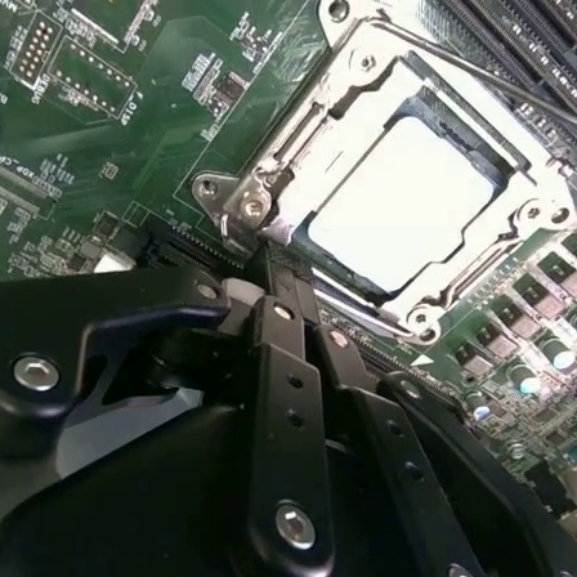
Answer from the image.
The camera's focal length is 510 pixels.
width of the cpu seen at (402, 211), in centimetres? My estimate is 4.4 cm.
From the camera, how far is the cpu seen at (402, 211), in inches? I'd estimate 5.8 in.
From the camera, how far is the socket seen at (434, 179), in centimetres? That's 14.2 cm.
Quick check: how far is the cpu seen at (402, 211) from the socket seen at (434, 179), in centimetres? Around 1.2 cm, point to point.
